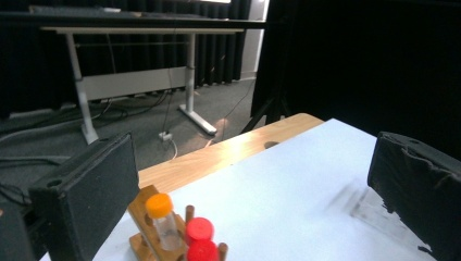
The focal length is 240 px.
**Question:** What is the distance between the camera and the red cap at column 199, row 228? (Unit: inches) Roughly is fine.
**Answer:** The red cap at column 199, row 228 sits about 7 inches away.

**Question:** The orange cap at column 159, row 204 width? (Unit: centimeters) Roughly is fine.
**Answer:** 2 centimeters, roughly.

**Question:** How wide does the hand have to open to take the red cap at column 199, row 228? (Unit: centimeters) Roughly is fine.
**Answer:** Just about 2 centimeters.

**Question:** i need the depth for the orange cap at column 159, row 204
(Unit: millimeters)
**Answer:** That's 193 millimeters.

